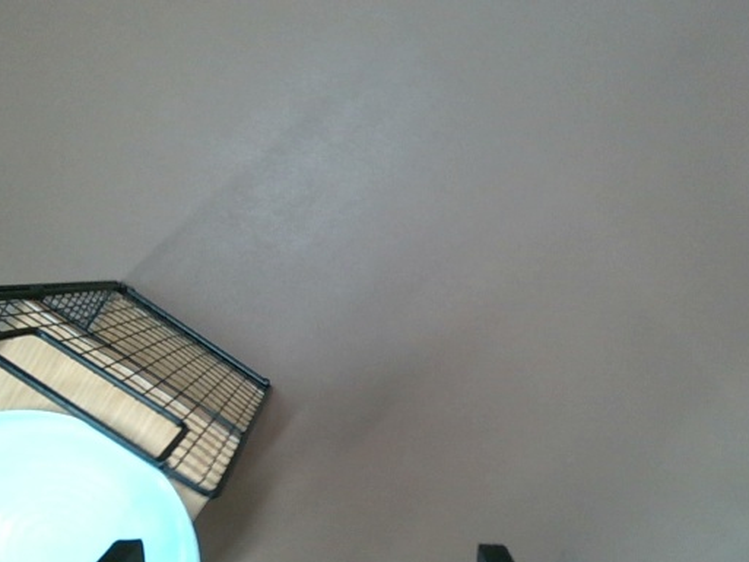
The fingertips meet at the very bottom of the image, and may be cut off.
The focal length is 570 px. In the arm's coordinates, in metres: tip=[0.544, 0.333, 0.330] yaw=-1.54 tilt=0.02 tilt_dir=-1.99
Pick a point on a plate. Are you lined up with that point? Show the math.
Plate: at (5, 507)
Where the gripper would land: (332, 373)
Error right in the image ≈ -0.196 m
Error up in the image ≈ -0.052 m
Image right, in the arm's axes = (cos(yaw), sin(yaw)) = (cos(-1.54), sin(-1.54)) = (0.031, -1.000)
Image up, in the arm's axes = (-sin(yaw), cos(yaw)) = (1.000, 0.031)
Move = error right × image right + error up × image up = -0.196 × (0.031, -1.000) + (-0.052) × (1.000, 0.031) = (-0.058, 0.194) m
New position = tip + move = (0.544, 0.333) + (-0.058, 0.194) = (0.486, 0.527) m
Distance to move = √((-0.058)² + 0.194²) = 0.202 m
Lined up (within 0.02 m)? 0.202 ≥ 0.02, so no
